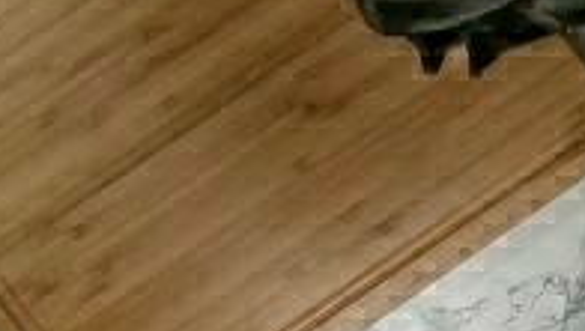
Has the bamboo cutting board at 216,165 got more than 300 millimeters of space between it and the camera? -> yes
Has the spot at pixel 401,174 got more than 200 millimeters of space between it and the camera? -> yes
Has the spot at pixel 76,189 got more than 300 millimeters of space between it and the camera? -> yes
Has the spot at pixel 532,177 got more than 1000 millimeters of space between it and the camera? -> no
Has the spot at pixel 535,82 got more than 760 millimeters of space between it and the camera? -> no
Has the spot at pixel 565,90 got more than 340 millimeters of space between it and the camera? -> yes
